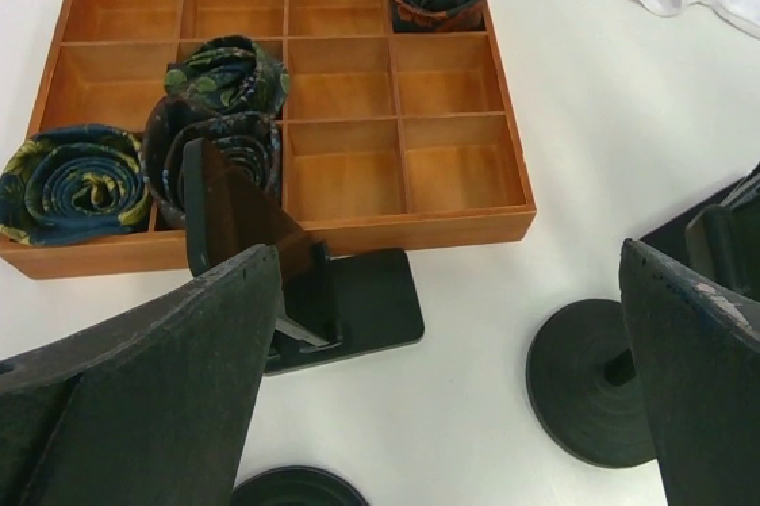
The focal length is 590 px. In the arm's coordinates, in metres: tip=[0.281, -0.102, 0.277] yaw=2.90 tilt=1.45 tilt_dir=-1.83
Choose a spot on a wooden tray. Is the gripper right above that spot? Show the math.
Wooden tray: pixel (405, 167)
Spot straight below the gripper: (410, 435)
Gap right in the image ≈ -0.011 m
Gap up in the image ≈ 0.173 m
Image right, in the arm's axes = (cos(yaw), sin(yaw)) = (cos(2.90), sin(2.90)) = (-0.971, 0.239)
Image up, in the arm's axes = (-sin(yaw), cos(yaw)) = (-0.239, -0.971)
Move = gap right * image right + gap up * image up = -0.011 * (-0.971, 0.239) + 0.173 * (-0.239, -0.971) = (-0.031, -0.171) m
Goal = tip + move = (0.281, -0.102) + (-0.031, -0.171) = (0.250, -0.273) m
Distance to move = sqrt((-0.031)^2 + (-0.171)^2) = 0.174 m
Lined up (within 0.02 m)? 0.174 >= 0.02, so no
